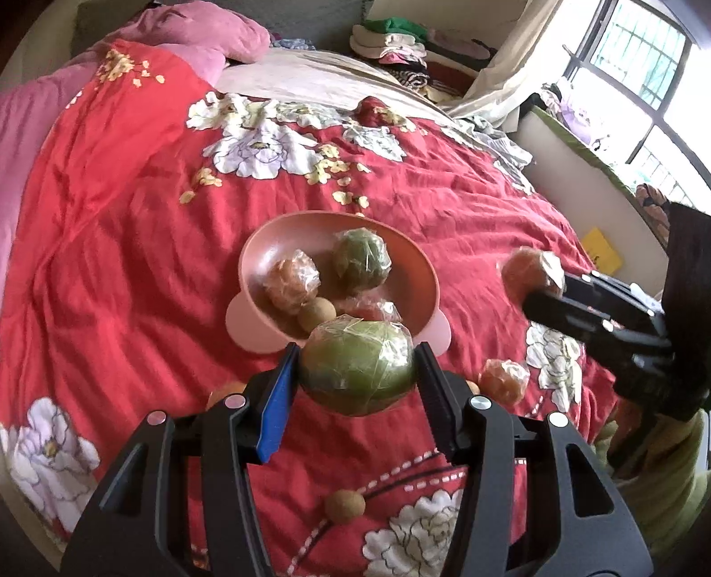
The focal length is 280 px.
depth at the point at [193, 340] - 16 centimeters
estimated depth of the point at [415, 52] - 117 centimeters
farther item, the point at [533, 164] vs the point at [461, 273] - The point at [533, 164]
the point at [222, 272] depth from viewpoint - 18 centimeters
est. distance the point at [461, 273] to the point at [533, 164] - 172 centimeters
the point at [551, 364] distance from viewpoint - 22 centimeters
